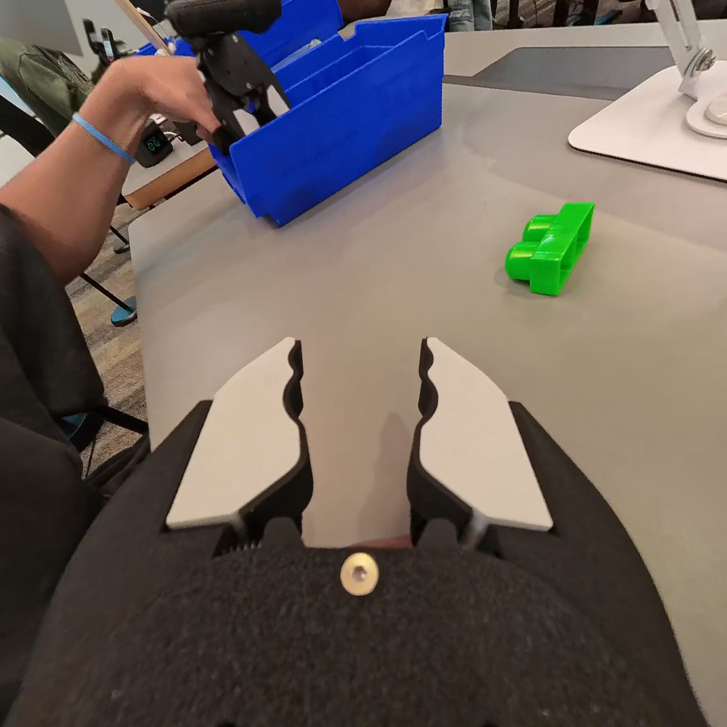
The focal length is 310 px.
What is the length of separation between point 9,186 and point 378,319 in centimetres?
45.2

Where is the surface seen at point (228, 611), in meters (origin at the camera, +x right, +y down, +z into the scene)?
(-0.020, 0.037, 0.045)

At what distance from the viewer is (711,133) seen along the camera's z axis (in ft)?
0.82

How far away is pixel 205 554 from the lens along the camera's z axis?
0.06m

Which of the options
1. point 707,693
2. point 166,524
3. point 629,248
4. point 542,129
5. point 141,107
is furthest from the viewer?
point 141,107

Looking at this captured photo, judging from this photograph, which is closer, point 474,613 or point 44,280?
point 474,613

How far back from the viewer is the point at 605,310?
0.669 feet

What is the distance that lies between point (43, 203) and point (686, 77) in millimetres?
675

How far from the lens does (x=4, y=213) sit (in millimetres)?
329

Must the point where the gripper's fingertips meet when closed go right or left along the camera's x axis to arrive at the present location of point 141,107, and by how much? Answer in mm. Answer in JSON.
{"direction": "left", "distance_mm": 264}

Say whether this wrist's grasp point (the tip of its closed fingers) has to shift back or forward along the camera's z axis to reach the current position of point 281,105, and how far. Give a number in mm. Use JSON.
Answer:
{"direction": "forward", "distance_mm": 245}

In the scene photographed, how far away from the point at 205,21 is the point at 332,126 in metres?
0.14

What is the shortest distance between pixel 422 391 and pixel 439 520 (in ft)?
0.16

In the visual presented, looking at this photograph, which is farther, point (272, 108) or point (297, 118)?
point (272, 108)

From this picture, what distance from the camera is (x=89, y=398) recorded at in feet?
1.09

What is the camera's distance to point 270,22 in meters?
0.29

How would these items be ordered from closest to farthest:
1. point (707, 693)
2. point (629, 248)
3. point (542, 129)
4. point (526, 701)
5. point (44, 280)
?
1. point (526, 701)
2. point (707, 693)
3. point (629, 248)
4. point (44, 280)
5. point (542, 129)

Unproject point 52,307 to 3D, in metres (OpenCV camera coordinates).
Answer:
(-0.327, -0.059, 0.320)

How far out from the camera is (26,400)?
26.4cm

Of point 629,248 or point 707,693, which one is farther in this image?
point 629,248

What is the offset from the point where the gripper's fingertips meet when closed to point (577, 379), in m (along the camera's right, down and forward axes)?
(0.131, 0.019, 0.042)

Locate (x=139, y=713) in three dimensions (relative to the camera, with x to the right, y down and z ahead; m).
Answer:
(-0.027, 0.042, 0.037)

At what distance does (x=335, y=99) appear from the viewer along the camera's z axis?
12.96 inches

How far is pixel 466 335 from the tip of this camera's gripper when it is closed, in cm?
11.4

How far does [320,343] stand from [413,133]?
33.4 cm

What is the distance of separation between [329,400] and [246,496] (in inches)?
6.59

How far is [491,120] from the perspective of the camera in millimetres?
385
